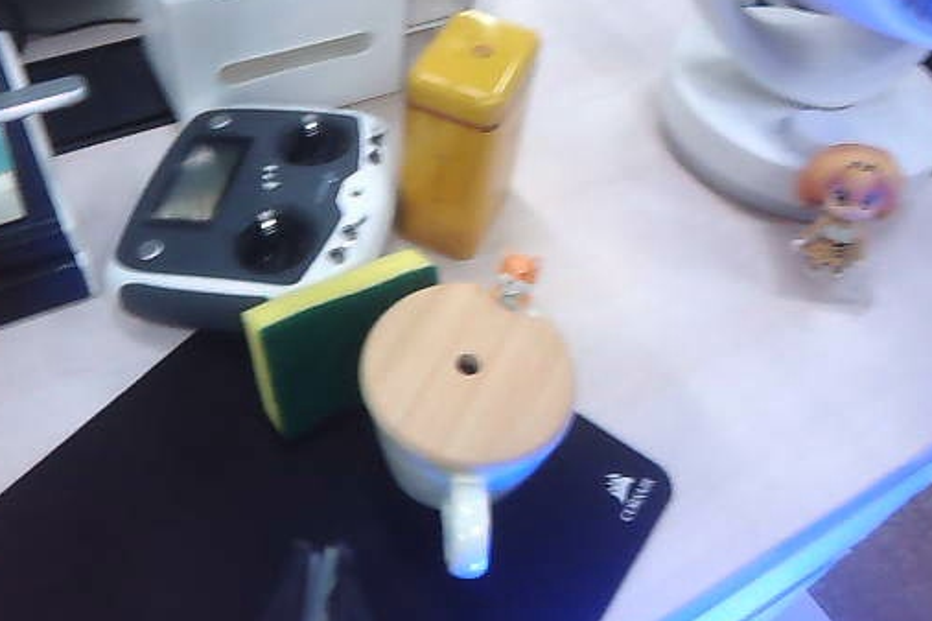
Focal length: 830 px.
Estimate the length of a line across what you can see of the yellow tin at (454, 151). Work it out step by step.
True span ≈ 15.4 cm
Edge pixels: (434, 247), (484, 12)
Span in the image = √((484 - 434)² + (247 - 12)²) = 240 px
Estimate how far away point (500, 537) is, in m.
0.429
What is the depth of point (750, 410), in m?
0.494
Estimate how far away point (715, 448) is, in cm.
47.5
